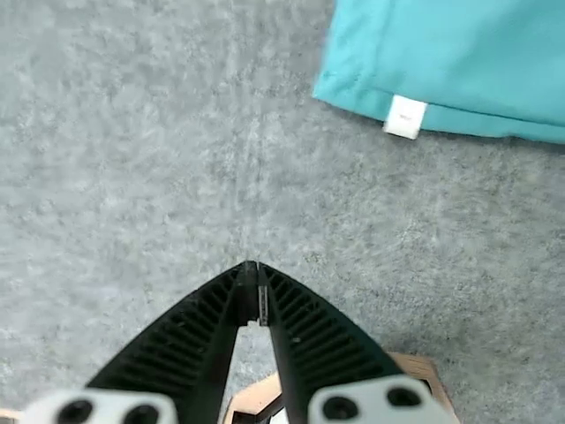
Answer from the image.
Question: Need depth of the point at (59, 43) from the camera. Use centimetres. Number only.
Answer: 18.3

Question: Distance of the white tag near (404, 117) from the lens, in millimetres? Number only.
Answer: 181

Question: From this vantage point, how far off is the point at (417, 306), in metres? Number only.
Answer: 0.221

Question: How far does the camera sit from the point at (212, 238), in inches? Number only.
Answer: 8.4

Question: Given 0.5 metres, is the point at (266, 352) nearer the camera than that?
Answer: Yep

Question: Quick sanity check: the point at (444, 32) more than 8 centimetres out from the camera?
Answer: Yep

